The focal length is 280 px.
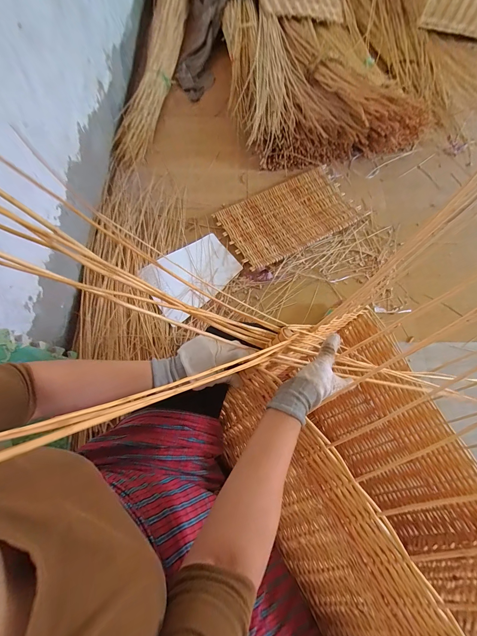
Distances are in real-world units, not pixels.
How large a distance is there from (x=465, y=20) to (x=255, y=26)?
3.561 ft

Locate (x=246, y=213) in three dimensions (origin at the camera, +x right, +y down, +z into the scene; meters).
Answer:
(0.034, -0.421, 1.160)

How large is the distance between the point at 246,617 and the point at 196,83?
193.8cm

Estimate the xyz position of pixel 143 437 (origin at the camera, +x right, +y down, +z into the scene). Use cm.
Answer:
(-17.2, 21.8, 50.5)

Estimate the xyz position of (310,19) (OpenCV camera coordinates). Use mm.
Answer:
(363, -1479, 1448)

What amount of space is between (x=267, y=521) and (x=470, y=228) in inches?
51.96

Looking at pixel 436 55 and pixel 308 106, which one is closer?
pixel 308 106

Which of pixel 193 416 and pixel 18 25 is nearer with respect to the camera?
pixel 193 416

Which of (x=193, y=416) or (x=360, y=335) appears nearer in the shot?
(x=193, y=416)

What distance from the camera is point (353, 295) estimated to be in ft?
3.322

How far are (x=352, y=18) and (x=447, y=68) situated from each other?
56.3 centimetres

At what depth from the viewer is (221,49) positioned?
149.5 cm

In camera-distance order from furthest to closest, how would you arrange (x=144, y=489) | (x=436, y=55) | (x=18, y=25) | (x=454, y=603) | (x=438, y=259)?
(x=436, y=55) → (x=438, y=259) → (x=18, y=25) → (x=454, y=603) → (x=144, y=489)

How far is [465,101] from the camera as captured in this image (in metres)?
1.419

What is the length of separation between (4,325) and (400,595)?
92.0cm

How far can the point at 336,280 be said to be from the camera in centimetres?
104.5

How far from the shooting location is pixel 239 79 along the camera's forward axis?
1312 millimetres

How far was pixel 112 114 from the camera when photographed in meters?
1.254

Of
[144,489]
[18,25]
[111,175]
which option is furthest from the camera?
[111,175]

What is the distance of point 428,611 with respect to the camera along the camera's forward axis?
361 mm

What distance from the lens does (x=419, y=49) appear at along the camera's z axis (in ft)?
4.700

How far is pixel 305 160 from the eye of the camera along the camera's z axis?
1247 mm

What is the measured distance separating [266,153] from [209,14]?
949mm
